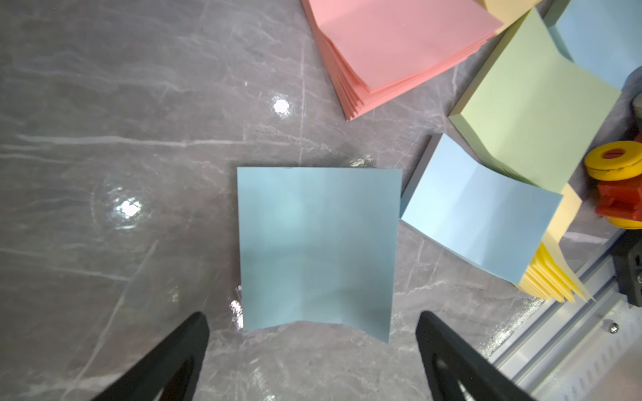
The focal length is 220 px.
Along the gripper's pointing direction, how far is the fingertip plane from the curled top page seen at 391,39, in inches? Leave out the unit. 2.3
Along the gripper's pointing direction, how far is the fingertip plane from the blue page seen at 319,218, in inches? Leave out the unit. 1.3
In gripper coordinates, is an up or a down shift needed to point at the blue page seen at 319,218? up
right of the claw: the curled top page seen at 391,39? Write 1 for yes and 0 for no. 1
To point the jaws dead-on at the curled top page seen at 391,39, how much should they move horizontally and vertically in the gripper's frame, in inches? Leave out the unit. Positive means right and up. [1.4, 4.0]
